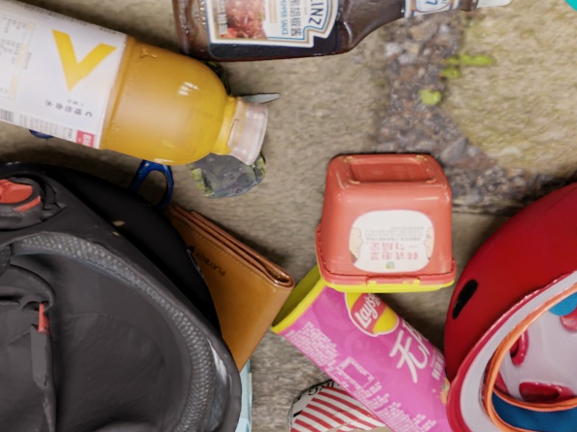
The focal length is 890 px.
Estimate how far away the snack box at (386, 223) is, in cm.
60.3
